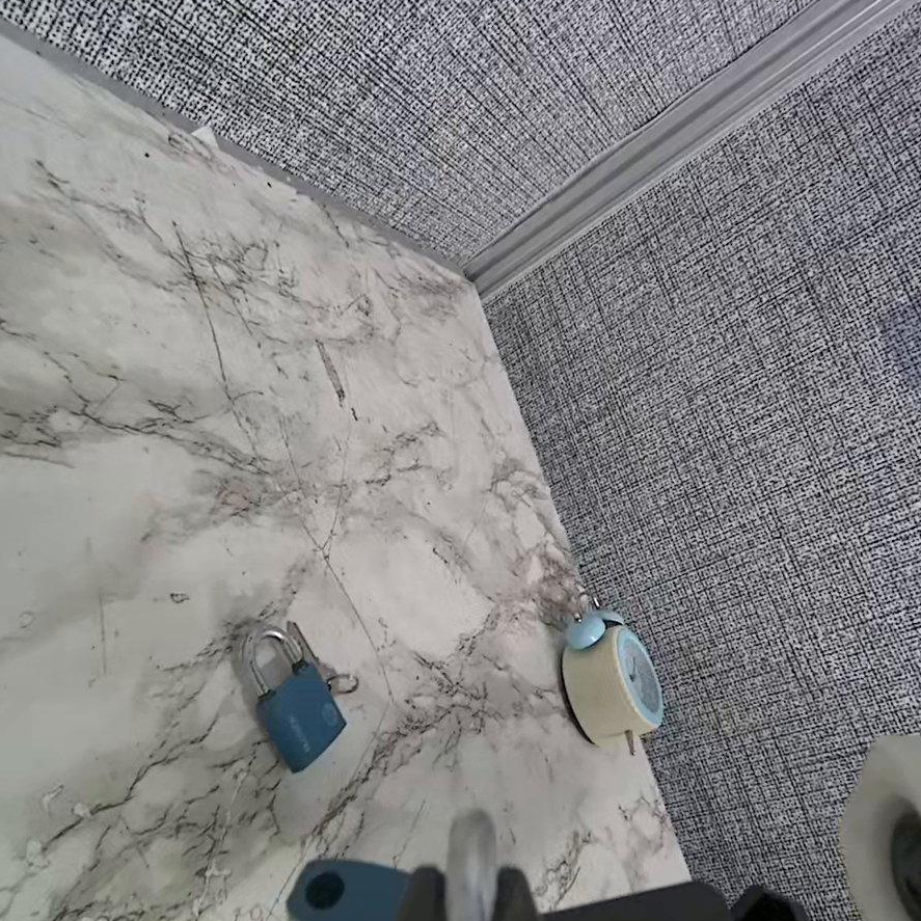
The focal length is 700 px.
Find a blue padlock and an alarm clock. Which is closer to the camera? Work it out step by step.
Blue padlock: pixel (302, 716), depth ≈ 32.3 cm
Alarm clock: pixel (607, 665), depth ≈ 54.4 cm
Depths: 32.3 < 54.4
Answer: blue padlock
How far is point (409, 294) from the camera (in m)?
0.61
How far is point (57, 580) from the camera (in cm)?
26.9
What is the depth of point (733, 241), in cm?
67.7
